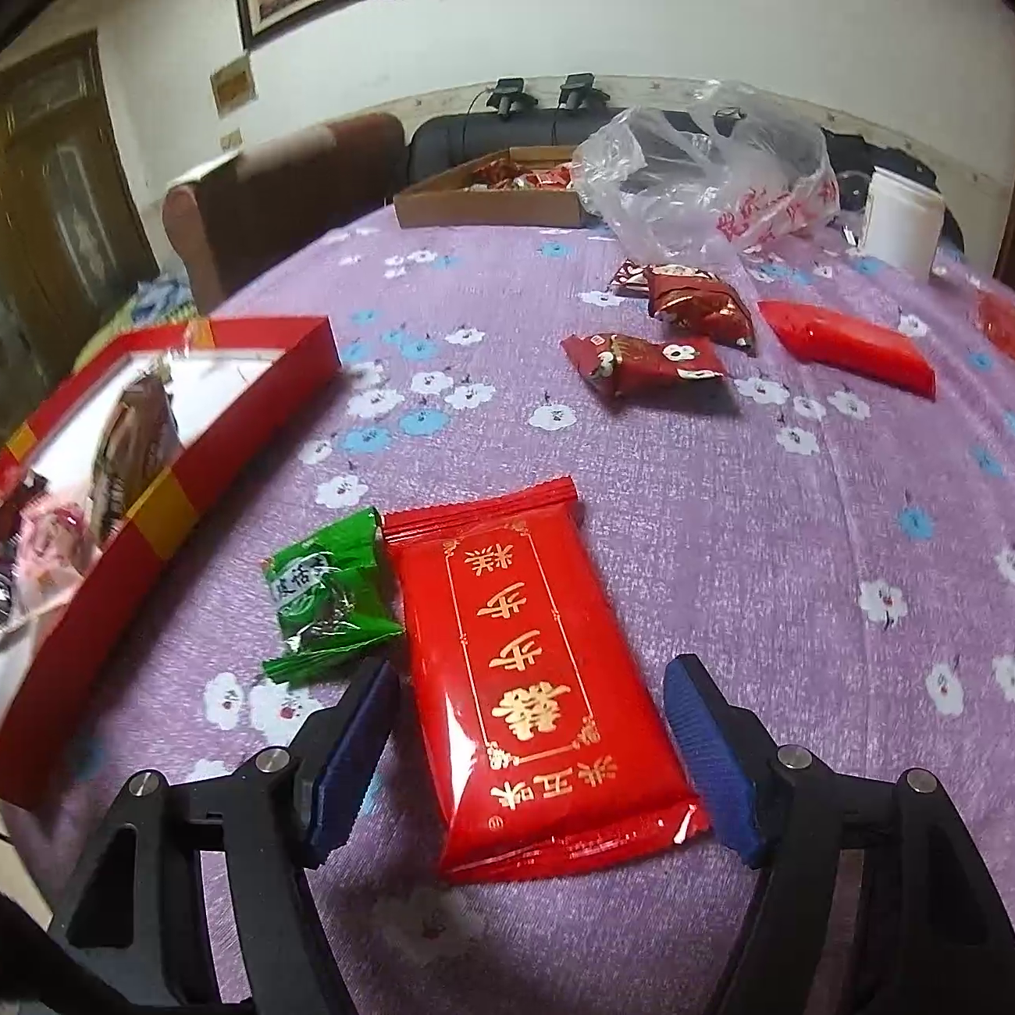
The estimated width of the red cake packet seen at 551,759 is 5.3 cm.
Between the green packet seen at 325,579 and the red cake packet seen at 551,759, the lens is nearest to the red cake packet.
